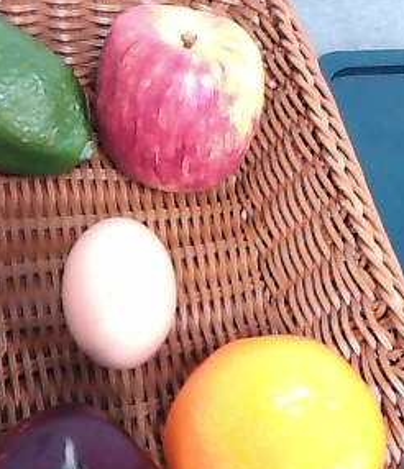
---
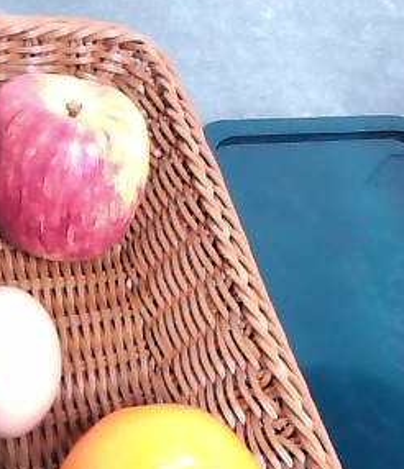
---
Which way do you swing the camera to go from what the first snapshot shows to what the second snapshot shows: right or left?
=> right
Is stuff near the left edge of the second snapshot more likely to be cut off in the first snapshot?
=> no
